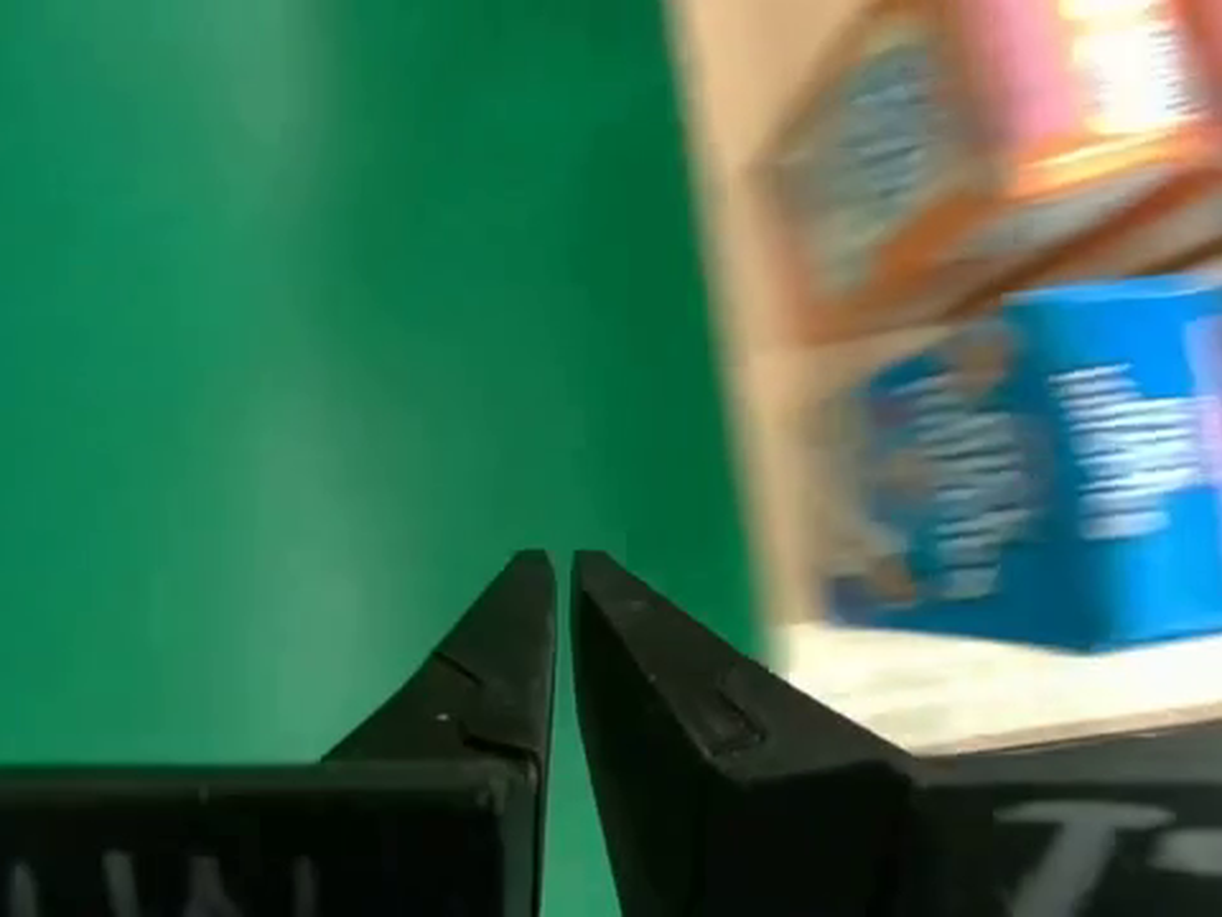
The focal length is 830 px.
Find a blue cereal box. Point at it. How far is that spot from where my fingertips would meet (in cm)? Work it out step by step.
Where the fingertips would meet: at (579, 596), depth: about 10.9 cm
Blue cereal box: at (1067, 520), depth: about 16.6 cm
Ahead = object depth - fingertip depth = 16.6 - 10.9 = 5.7 cm
Right of the fingertips: about 10.5 cm
Down from the fingertips: about -0.5 cm
Straight-line distance = sqrt(ahead^2 + right^2 + down^2) = sqrt(5.7^2 + 10.5^2 + (-0.5)^2) = 12.0 cm
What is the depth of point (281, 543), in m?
0.29
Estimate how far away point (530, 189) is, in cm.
31.7
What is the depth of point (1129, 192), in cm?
18.2
